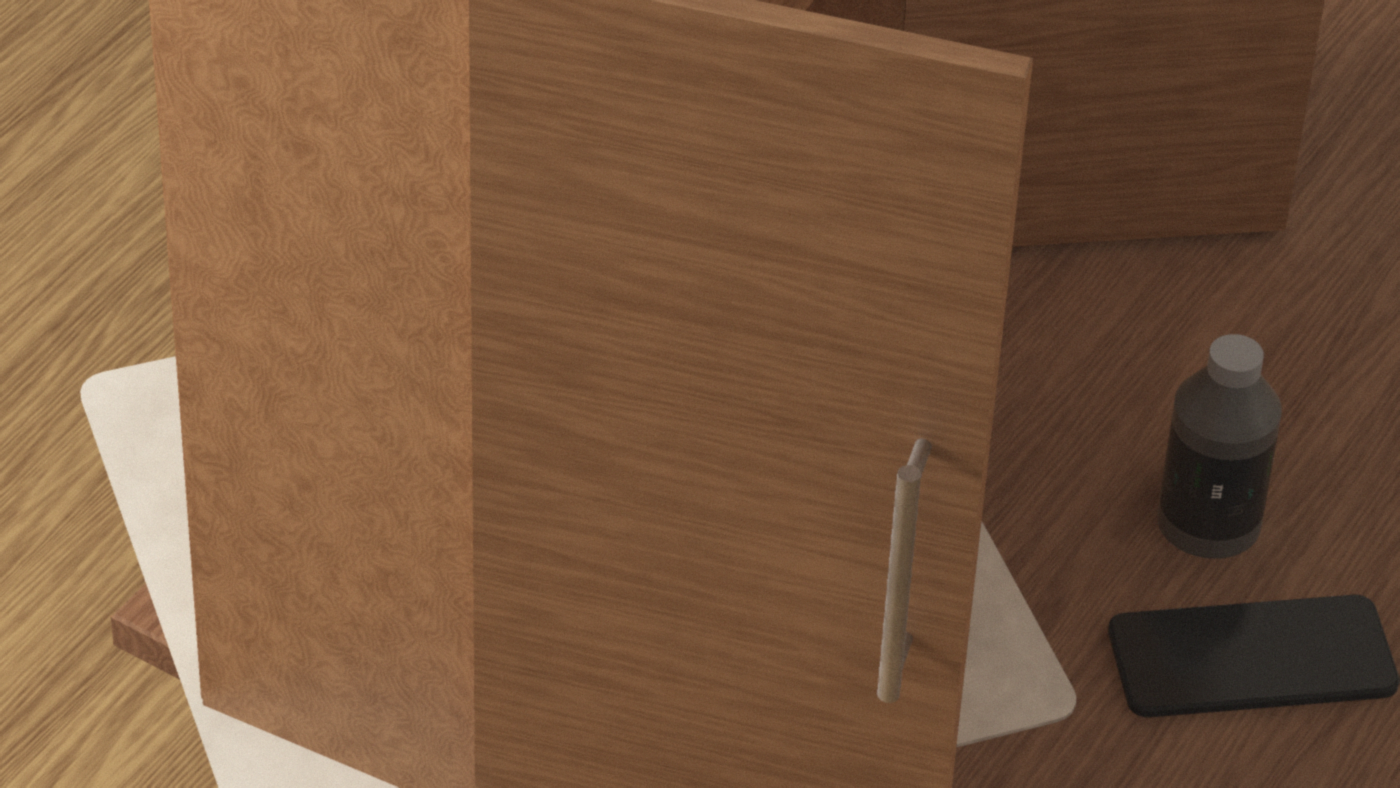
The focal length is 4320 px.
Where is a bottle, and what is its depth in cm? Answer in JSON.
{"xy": [1220, 453], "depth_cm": 242.3}
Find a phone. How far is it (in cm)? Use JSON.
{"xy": [1252, 655], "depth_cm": 241.8}
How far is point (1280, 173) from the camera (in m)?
2.643
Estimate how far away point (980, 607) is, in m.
2.446
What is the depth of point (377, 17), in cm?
196.1
